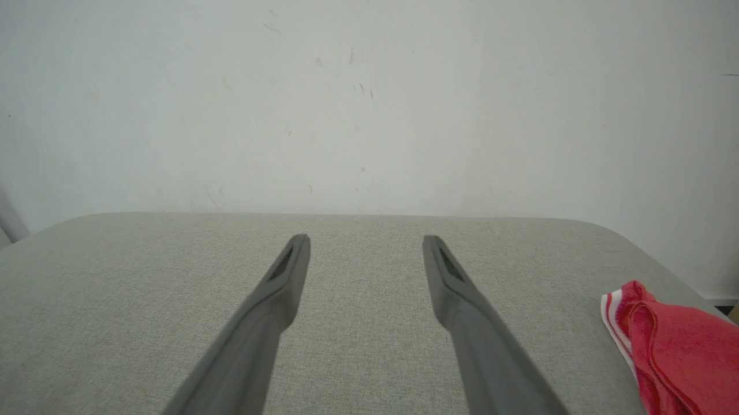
### If I'm looking through this camera, how far away is the point at <122, 153> (inches)? Tell me briefly.
About 27.3 inches from the camera.

### How long would a straight line from the point at <263, 41> to the point at <196, 30> be (inches)? Tell me briefly.
Straight line: 5.6 inches.

### Which has the lower depth value, the point at <395, 373> or the point at <201, 23>? Answer in a sentence.
The point at <395, 373> is nearer.

### What's the z-distance of the point at <600, 121> from the camera (inches)? Tell me briefly.
About 21.0 inches.

